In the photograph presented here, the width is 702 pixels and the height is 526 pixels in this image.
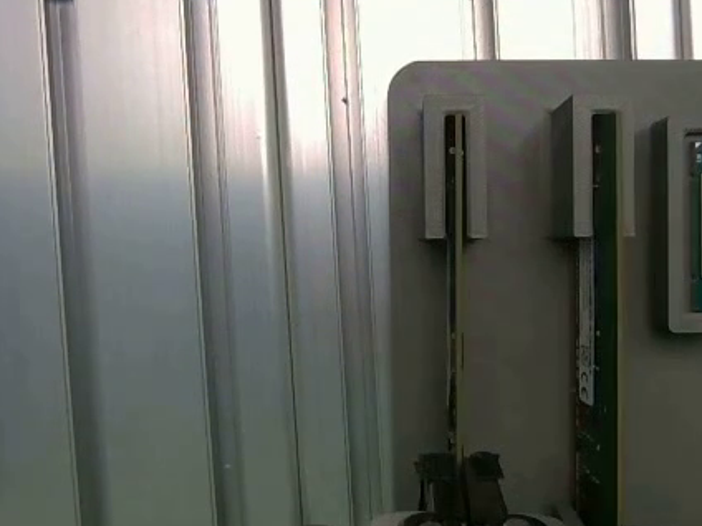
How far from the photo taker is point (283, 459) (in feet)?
0.626

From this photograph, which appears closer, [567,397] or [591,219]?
[591,219]

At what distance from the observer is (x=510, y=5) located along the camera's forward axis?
0.181m

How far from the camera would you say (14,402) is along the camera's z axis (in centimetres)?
19.6

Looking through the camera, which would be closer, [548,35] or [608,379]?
[608,379]

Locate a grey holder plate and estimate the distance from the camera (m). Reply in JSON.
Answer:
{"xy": [517, 344], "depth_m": 0.177}

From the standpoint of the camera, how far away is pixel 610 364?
0.500 ft

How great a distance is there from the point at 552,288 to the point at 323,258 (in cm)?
6.5

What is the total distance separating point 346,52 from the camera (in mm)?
188

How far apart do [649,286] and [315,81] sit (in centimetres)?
11.0

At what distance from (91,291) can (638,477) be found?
0.535 feet

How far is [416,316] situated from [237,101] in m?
0.079

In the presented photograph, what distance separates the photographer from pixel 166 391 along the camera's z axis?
0.192m

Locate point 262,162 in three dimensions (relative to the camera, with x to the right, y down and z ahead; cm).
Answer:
(-2.5, -2.9, 18.9)

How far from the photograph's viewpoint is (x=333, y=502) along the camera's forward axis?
0.624 ft

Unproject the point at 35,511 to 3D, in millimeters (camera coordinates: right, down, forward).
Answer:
(-90, 72, 196)

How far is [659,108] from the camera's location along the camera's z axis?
0.172 metres
